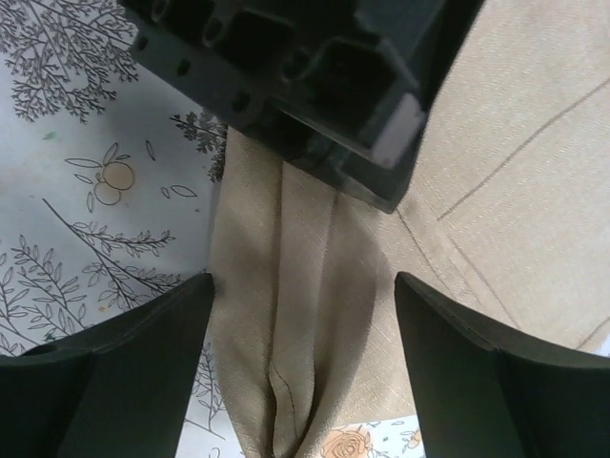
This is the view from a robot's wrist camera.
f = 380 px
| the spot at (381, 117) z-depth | 4.5 centimeters. |
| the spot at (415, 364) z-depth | 12.2 centimeters. |
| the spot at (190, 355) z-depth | 12.1 centimeters. |
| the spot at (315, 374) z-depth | 17.3 centimeters. |
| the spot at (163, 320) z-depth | 9.9 centimeters. |
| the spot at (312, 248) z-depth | 15.4 centimeters. |
